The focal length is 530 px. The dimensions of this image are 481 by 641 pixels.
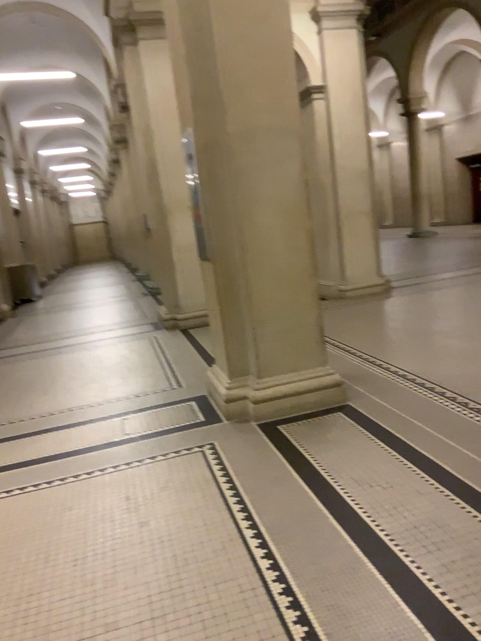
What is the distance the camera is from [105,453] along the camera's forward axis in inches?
140

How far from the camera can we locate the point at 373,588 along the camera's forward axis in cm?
198

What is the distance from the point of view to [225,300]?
3.94 metres

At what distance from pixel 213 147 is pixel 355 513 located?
2.48m

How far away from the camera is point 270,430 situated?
3607 mm

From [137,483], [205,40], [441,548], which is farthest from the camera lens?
[205,40]

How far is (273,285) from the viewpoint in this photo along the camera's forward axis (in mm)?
3764

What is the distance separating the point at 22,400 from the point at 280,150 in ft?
10.8

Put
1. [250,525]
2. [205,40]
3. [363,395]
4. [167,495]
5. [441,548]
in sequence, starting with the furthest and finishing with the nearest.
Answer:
[363,395]
[205,40]
[167,495]
[250,525]
[441,548]

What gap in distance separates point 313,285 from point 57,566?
2414 millimetres

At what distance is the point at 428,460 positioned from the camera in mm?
2867

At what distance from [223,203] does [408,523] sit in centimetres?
232

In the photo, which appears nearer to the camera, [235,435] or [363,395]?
[235,435]

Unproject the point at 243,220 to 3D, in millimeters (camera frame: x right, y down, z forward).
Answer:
(25, -645, 3678)

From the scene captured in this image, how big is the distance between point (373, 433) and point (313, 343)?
0.83 m

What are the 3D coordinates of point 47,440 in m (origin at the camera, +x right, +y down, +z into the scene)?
(-1.42, 0.94, 3.92)

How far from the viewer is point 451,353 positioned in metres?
4.61

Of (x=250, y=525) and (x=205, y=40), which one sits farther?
(x=205, y=40)

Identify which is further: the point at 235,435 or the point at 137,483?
the point at 235,435

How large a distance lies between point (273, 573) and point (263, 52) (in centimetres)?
309

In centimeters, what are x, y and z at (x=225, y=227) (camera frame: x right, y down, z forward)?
(-10, -60, 374)

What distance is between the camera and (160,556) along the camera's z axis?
2350 millimetres

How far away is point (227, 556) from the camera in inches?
90.0
